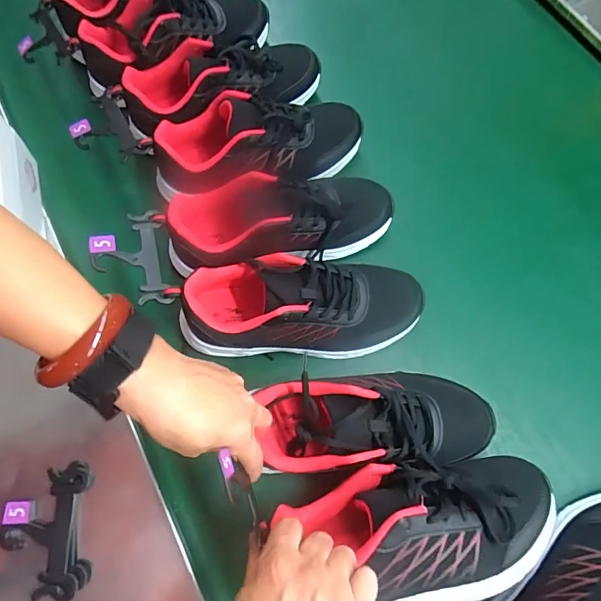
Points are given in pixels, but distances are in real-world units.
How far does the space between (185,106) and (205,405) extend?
37.7 centimetres

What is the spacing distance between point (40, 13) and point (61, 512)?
0.583m

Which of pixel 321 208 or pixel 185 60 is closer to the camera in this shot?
pixel 321 208

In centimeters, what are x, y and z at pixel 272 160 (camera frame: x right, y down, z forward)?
(-3.3, -16.4, 50.4)

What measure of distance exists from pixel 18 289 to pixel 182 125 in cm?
33.9

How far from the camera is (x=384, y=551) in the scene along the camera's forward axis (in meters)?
0.309

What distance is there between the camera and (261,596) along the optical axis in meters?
0.266

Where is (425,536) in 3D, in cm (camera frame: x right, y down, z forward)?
(9.3, 17.6, 31.9)

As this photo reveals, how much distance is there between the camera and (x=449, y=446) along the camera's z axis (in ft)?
1.324

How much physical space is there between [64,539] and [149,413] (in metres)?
0.205

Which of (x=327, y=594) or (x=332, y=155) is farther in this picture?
(x=332, y=155)

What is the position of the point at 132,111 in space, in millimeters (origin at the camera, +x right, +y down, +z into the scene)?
(-201, -225, 506)

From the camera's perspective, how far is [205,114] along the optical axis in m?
0.492

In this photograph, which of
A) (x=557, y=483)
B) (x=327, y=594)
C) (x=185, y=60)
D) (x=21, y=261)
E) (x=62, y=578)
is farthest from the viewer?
(x=185, y=60)

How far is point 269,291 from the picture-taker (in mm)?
412

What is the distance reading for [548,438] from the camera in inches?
18.30

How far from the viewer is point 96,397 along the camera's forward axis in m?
0.256

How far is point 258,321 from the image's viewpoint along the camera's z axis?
1.322 feet

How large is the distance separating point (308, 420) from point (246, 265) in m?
0.163

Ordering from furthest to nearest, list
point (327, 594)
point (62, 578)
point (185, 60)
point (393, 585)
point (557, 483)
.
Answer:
point (185, 60) > point (557, 483) > point (62, 578) > point (393, 585) > point (327, 594)

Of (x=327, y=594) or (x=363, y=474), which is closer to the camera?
(x=327, y=594)

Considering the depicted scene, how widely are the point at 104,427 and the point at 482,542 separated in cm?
48.0

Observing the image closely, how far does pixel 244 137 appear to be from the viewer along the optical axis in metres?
0.471
